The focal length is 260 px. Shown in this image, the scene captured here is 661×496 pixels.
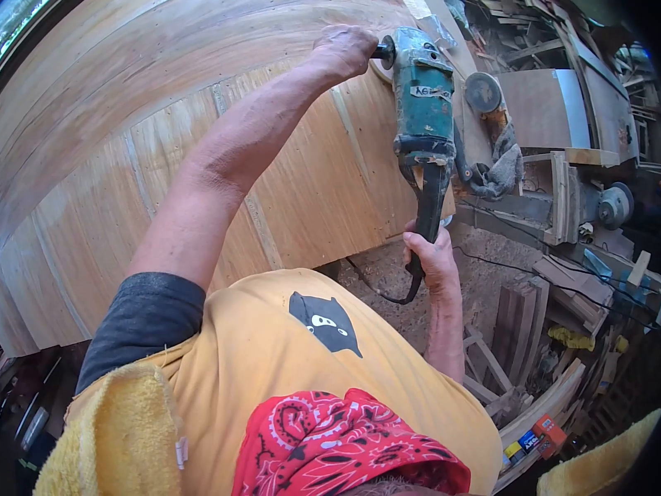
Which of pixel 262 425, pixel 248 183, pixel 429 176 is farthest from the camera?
pixel 429 176

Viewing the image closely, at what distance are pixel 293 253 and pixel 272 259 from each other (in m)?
0.042

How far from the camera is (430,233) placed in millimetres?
399

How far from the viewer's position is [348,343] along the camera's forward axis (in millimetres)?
236

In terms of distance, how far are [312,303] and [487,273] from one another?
176.8 centimetres

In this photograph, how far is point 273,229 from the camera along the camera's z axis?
1.549 ft

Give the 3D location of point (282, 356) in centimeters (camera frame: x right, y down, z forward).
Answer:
(-3.6, 8.4, 18.1)

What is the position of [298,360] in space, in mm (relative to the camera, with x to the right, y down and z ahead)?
(-24, 87, 182)

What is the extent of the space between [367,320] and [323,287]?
8.5cm

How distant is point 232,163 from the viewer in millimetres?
232

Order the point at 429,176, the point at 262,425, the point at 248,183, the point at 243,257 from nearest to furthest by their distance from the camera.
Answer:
the point at 262,425
the point at 248,183
the point at 429,176
the point at 243,257

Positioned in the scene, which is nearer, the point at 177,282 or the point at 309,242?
the point at 177,282

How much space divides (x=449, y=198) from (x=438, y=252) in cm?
19.4

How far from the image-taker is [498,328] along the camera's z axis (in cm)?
177.3

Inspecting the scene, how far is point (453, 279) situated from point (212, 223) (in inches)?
14.45

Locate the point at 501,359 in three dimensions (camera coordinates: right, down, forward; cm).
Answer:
(154.4, 96.5, 171.3)

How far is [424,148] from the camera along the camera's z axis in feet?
1.168

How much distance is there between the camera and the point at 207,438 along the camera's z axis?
0.106m

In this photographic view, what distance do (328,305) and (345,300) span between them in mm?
38

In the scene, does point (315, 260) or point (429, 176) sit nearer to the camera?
point (429, 176)

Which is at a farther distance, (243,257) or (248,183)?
(243,257)

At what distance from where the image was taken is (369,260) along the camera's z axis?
146.6 centimetres

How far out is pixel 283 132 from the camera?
10.55 inches
